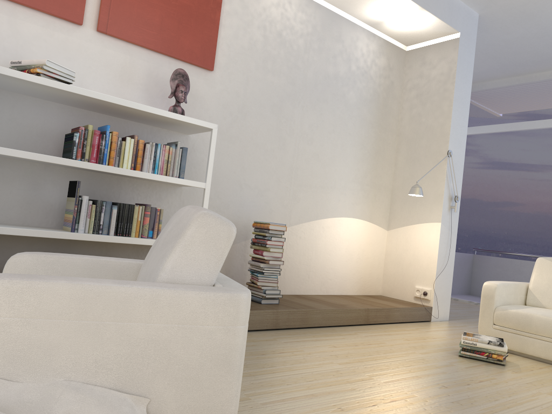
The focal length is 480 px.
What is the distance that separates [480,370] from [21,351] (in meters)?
2.97

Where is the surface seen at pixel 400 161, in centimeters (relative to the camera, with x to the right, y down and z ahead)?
(151, -55, 578)

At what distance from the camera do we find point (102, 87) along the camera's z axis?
360cm

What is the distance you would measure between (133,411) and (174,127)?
2.70 meters

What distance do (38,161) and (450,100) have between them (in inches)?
167

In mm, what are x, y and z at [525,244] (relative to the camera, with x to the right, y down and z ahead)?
(5733, 860, 10968)

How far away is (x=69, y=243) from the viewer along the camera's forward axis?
11.4 feet

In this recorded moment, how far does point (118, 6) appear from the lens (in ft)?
11.9

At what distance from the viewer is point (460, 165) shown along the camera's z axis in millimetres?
5467

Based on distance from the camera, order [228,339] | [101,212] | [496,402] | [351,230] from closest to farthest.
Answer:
1. [228,339]
2. [496,402]
3. [101,212]
4. [351,230]

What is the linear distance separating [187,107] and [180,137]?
27 cm

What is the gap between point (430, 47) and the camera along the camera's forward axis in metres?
5.64

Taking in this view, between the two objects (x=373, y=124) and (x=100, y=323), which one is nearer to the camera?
(x=100, y=323)

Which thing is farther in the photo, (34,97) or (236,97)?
(236,97)

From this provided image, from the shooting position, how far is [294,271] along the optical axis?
16.0 ft

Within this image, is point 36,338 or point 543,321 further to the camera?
point 543,321

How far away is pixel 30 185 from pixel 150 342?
2316 millimetres

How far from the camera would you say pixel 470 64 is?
5.52 meters

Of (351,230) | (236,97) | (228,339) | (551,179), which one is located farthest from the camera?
(551,179)

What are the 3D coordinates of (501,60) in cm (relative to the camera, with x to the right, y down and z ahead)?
(323, -210, 683)

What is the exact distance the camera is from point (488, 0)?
5.28 meters

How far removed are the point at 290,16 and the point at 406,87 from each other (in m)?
1.88

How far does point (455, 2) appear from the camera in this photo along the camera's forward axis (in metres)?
5.28
